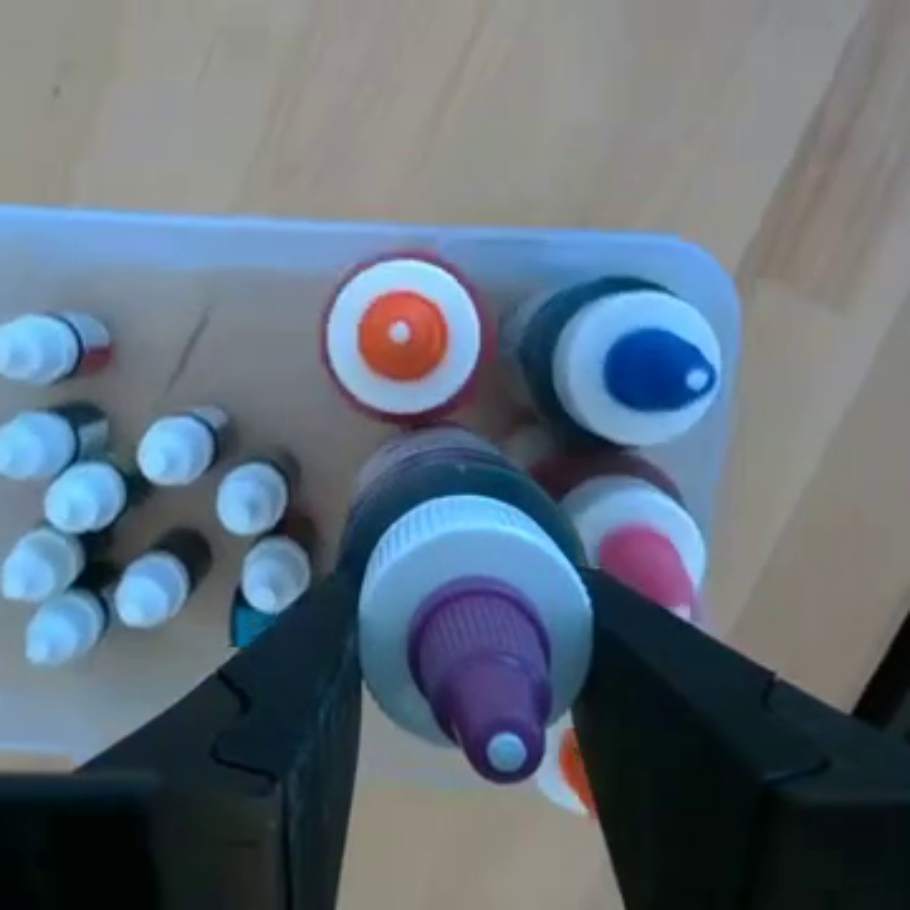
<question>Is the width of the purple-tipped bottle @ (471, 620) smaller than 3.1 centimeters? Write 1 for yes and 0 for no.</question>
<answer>1</answer>
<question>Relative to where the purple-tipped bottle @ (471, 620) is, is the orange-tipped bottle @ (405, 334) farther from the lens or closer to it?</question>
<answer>Farther</answer>
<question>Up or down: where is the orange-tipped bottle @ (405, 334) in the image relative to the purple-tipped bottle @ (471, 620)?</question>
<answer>Up</answer>
